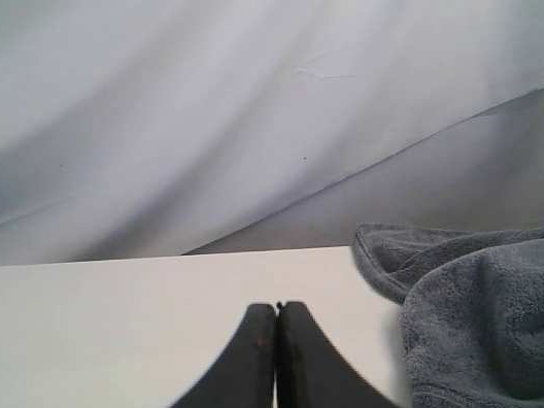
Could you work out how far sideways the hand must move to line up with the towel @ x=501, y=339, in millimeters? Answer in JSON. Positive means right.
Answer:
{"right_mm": 130}
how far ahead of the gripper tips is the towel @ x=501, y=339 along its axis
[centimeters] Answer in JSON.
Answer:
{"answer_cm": 15.2}
